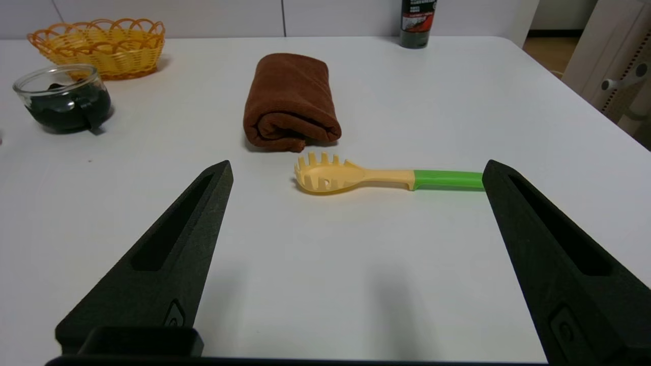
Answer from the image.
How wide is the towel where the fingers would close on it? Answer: 0.086 meters
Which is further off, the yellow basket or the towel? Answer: the yellow basket
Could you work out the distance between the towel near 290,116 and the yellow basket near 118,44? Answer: 0.347 meters
